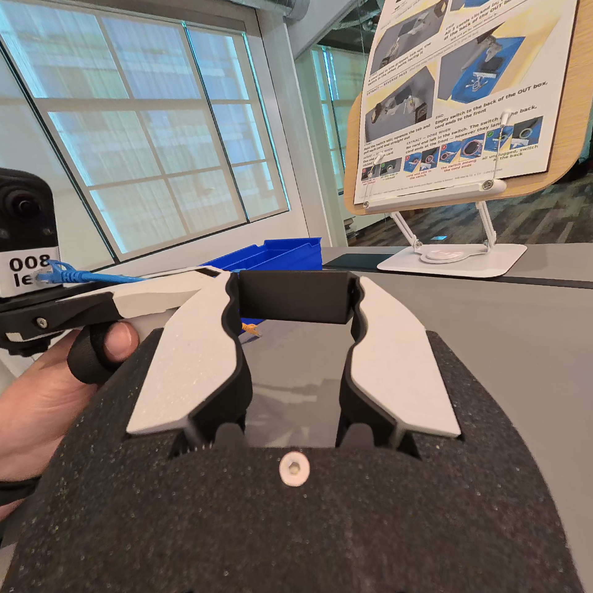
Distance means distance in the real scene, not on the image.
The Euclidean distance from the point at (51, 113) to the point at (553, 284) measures 3.30 meters.
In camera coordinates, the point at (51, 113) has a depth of 2.06 meters.
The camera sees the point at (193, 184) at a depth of 2.83 meters.
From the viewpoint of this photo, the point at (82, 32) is 2.12 meters away.
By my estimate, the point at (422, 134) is 0.40 meters from the camera.
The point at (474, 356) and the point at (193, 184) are 3.20 meters apart.
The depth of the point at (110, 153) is 2.34 meters.
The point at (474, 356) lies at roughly 0.25 meters from the camera.
